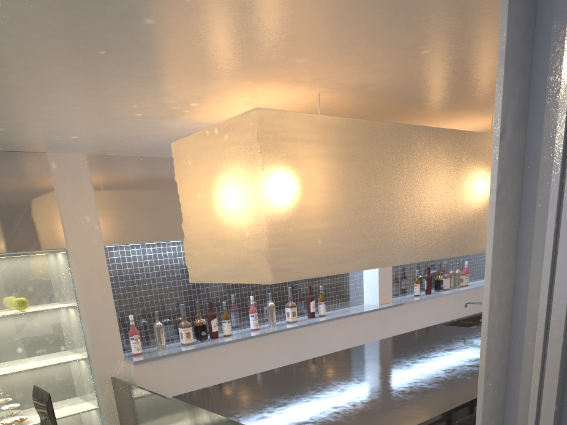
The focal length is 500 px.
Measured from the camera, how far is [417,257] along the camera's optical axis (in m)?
1.82

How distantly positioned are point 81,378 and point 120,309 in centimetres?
39

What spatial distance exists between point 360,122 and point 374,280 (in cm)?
178

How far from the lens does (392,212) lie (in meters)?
1.74

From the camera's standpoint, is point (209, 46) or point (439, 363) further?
point (439, 363)

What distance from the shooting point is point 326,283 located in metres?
3.13

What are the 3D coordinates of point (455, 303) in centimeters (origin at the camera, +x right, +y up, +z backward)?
(123, -61, -365)

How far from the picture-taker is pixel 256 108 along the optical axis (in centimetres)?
143

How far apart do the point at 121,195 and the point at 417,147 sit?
3.83 feet

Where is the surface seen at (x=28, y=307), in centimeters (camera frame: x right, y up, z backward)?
(-97, -33, -192)

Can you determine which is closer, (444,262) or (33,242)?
(33,242)

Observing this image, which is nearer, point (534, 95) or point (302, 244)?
point (534, 95)

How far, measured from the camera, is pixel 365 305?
10.8 feet

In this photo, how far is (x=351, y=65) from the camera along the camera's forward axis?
55.3 inches

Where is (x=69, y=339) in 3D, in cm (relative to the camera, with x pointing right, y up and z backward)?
(-87, -48, -200)

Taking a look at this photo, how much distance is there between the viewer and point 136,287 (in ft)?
7.74

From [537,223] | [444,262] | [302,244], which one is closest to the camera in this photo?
[537,223]

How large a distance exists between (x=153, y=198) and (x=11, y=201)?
22.1 inches

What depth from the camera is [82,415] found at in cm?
197

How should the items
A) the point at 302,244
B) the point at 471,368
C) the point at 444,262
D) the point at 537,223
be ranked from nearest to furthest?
the point at 537,223
the point at 302,244
the point at 471,368
the point at 444,262

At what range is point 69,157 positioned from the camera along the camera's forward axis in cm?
213

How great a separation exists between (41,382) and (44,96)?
1.08 m

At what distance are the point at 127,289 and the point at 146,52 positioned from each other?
4.47 ft
